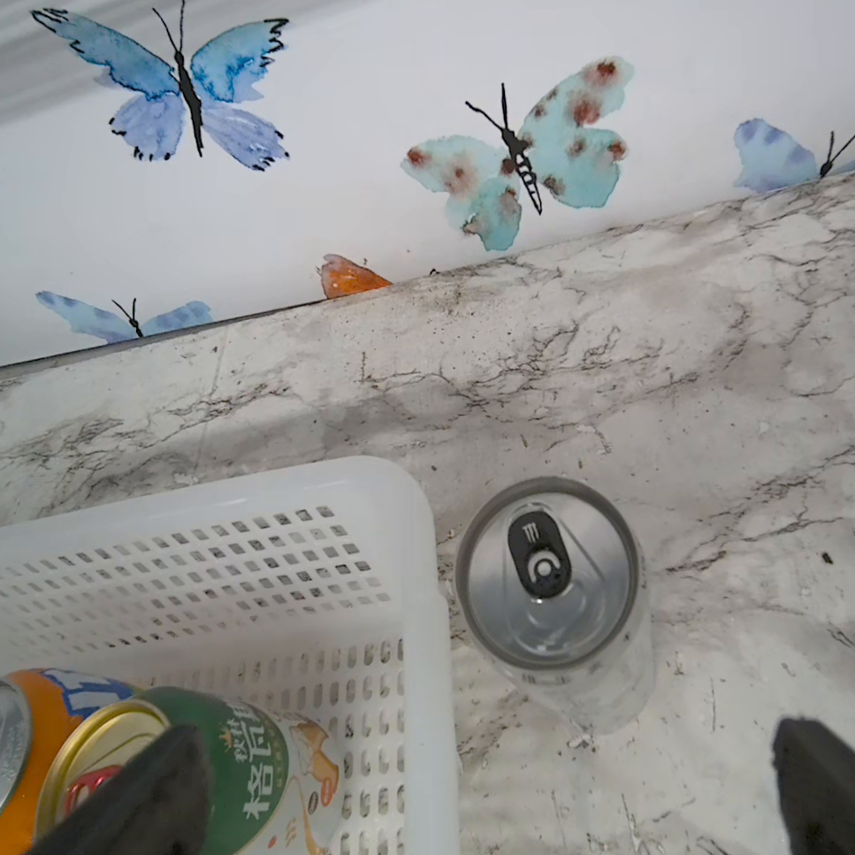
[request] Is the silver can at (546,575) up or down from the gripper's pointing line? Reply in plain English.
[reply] Move the gripper down.
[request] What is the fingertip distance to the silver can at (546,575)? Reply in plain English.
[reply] The silver can at (546,575) is 7.8 centimeters away.
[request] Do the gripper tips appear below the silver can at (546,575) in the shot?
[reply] Yes.
